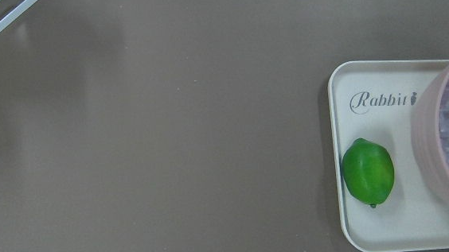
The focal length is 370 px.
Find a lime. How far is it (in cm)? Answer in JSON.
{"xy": [368, 170], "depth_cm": 38.7}
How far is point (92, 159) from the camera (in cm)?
41.0
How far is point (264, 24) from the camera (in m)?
0.455
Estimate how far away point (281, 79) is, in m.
0.445
